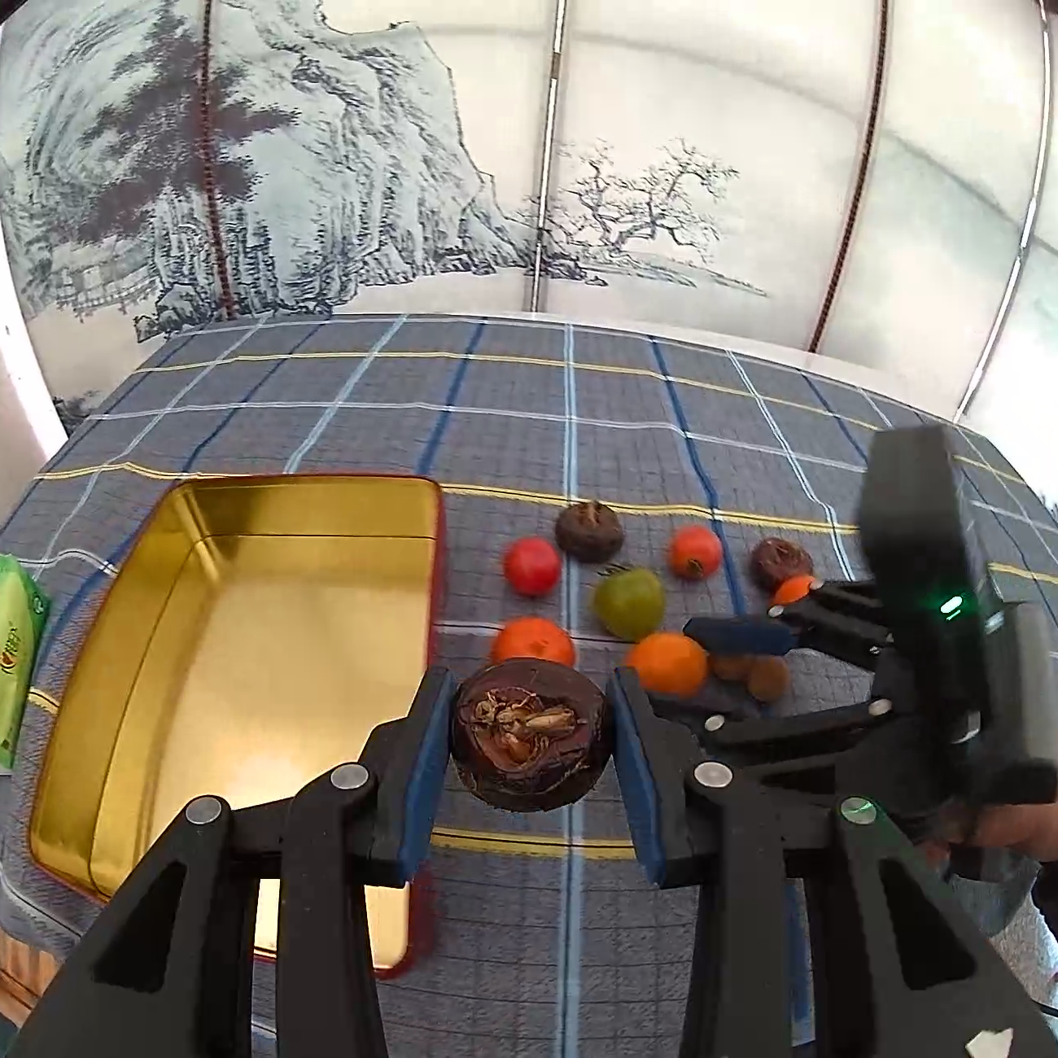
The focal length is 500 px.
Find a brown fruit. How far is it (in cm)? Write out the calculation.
Pixel: (587, 531)
Edge pixels: (554, 531), (623, 531)
Apparent span = 623 - 554 = 69 px
Actual span ~ 4.1 cm
Distance = focal length * actual span / apparent span = 500 * 4.1 / 69 = 29.7 cm
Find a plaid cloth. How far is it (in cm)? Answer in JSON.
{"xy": [556, 946], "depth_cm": 15.4}
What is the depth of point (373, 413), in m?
0.40
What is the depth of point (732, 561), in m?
0.31
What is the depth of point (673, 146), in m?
0.52
